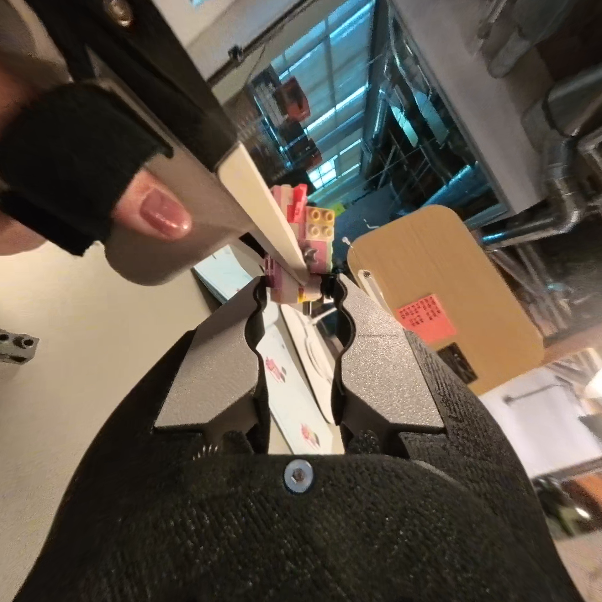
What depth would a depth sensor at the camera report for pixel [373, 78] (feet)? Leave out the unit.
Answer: 14.7
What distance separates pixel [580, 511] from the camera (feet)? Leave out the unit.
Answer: 13.7
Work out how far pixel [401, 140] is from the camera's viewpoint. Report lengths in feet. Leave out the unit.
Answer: 15.5
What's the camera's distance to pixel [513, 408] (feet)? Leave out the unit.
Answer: 13.9
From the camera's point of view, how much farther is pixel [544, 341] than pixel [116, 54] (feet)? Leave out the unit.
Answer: 7.9
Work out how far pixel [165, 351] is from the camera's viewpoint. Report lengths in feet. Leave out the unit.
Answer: 0.6
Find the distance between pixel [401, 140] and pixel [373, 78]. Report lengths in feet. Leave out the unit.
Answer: 3.7
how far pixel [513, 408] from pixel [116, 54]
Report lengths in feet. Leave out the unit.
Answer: 19.0
